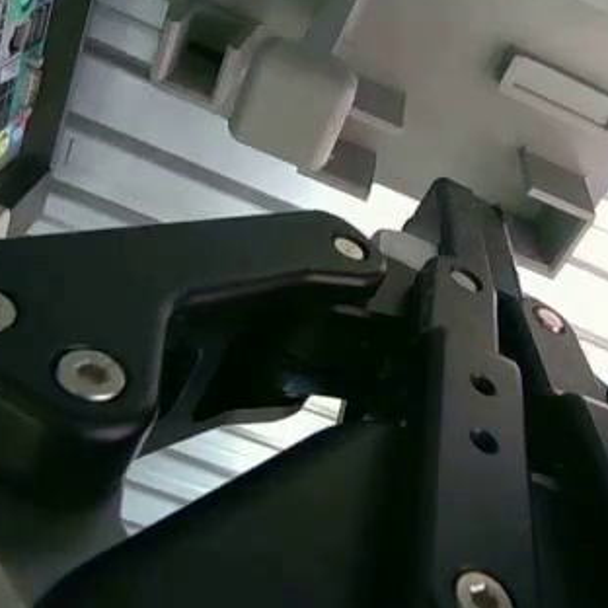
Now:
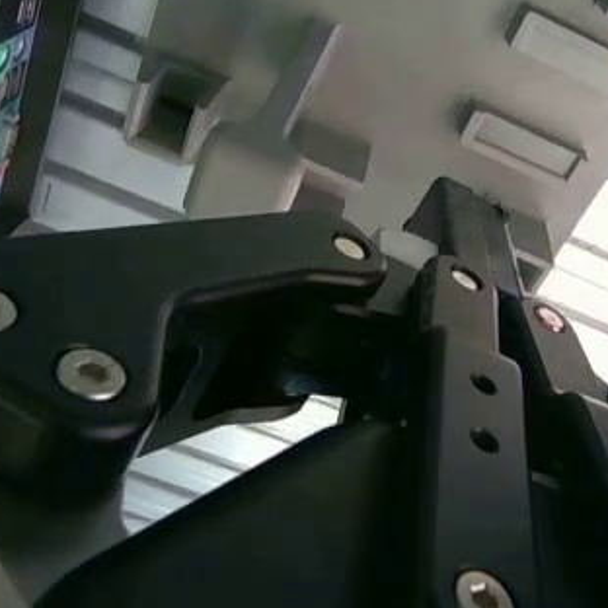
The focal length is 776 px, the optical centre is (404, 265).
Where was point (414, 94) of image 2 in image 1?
[451, 39]
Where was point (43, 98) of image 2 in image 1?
[67, 43]
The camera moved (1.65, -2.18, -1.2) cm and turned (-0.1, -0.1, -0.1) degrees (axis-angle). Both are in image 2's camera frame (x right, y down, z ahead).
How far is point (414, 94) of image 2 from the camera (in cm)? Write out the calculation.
Match in image 1: (451, 39)
Lens distortion: small
Corrected for the turn = (451, 39) rotated by (0.1, 0.1, 0.1) degrees = (453, 38)
Disparity in y = 38 − 94 = -56 px
Pixels from centre = 38 − 265 = -227 px
Depth = (focal length × move down − pixels from centre × move ahead) ÷ disparity = (776 × (-2.18) − (-227) × (-1.2)) ÷ (-56) = (-1691.68 − 272.4) ÷ (-56) = -1964.08 ÷ (-56) = 35.1 cm
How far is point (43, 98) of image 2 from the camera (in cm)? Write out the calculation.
Match in image 1: (67, 43)
Lens distortion: small
Corrected for the turn = (67, 43) rotated by (0.1, 0.1, 0.1) degrees = (69, 41)
Disparity in y = 41 − 98 = -57 px
Pixels from centre = 41 − 265 = -224 px
Depth = (focal length × move down − pixels from centre × move ahead) ÷ disparity = (776 × (-2.18) − (-224) × (-1.2)) ÷ (-57) = (-1691.68 − 268.8) ÷ (-57) = -1960.48 ÷ (-57) = 34.4 cm
